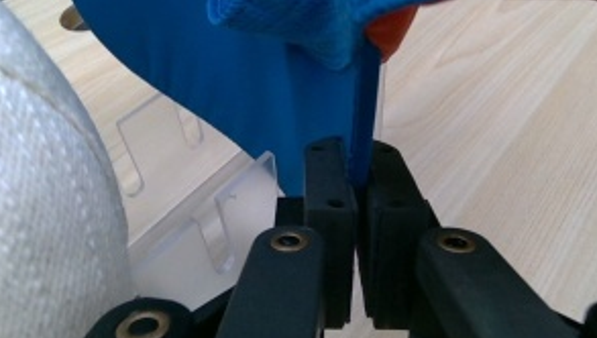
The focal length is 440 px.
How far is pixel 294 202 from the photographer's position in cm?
9.8

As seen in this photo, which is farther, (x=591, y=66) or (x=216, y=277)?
(x=591, y=66)

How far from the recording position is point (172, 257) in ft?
0.50

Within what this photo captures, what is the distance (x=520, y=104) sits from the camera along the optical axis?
27.6 cm

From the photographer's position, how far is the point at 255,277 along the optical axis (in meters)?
0.07

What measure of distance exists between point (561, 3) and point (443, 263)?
0.36 metres

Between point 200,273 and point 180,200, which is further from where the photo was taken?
point 180,200

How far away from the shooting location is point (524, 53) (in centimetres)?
30.6

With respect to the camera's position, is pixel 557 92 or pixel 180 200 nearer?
pixel 180 200

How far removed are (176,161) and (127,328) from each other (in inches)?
7.29

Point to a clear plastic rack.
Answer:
(196, 229)

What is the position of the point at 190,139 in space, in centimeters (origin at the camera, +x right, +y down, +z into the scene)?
(-5.8, -1.6, 24.3)

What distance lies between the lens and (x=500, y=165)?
0.809ft

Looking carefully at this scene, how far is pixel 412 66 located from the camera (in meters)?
0.30

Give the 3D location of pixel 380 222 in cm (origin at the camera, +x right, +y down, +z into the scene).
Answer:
(1.5, 1.0, 8.2)

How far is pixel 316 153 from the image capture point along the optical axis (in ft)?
0.36

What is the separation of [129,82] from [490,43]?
25.8cm
